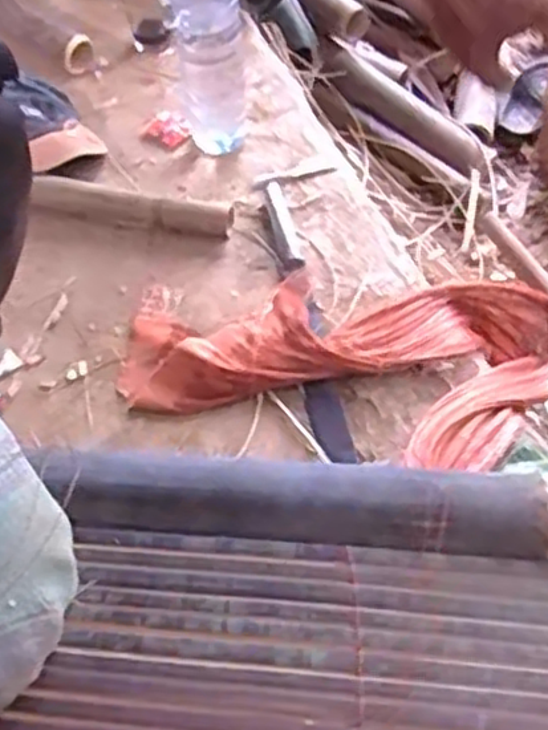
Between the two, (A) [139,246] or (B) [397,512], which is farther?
(A) [139,246]

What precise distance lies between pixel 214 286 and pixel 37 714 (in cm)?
72.9

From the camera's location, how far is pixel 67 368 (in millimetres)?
1046

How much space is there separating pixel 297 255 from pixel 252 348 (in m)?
0.172

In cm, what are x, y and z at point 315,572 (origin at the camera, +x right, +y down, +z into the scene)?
(2.4, 12.3, 49.3)

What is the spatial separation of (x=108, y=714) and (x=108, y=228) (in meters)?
0.824

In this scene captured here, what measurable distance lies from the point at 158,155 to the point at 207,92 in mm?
143

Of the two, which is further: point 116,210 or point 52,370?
point 116,210

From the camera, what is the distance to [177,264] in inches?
44.76

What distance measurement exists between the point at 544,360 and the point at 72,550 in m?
0.720

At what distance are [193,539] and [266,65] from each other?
1.059 m

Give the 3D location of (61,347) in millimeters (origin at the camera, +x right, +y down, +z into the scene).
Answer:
(-263, -21, 1061)

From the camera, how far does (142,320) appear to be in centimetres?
108.4

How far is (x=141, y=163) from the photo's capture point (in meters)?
1.243

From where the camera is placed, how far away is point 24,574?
1.559 feet

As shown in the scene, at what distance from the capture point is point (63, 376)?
1042mm

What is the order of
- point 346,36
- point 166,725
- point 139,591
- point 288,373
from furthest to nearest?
point 346,36 > point 288,373 > point 139,591 > point 166,725

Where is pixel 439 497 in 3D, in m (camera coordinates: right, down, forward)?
(0.101, 0.080, 0.506)

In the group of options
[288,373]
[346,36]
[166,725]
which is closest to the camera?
[166,725]

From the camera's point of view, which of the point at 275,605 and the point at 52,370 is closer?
the point at 275,605

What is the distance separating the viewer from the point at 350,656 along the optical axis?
462 millimetres

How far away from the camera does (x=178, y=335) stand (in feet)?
3.496

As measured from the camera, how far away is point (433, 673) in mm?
457
